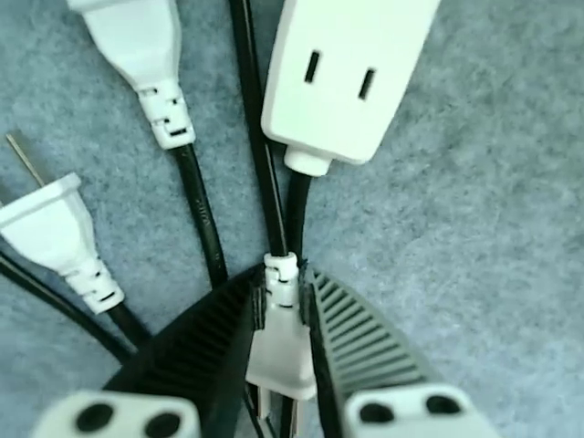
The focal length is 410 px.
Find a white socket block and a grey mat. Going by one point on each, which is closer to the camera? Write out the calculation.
White socket block: at (351, 78), depth ~ 8.9 cm
Grey mat: at (474, 228), depth ~ 11.8 cm
Depths: 8.9 < 11.8
Answer: white socket block
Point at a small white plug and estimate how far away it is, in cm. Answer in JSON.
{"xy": [278, 351], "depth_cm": 12.4}
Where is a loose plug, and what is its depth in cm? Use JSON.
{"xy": [50, 233], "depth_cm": 10.4}
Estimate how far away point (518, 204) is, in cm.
11.6
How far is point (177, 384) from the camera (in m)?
0.082
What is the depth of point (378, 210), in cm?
11.6
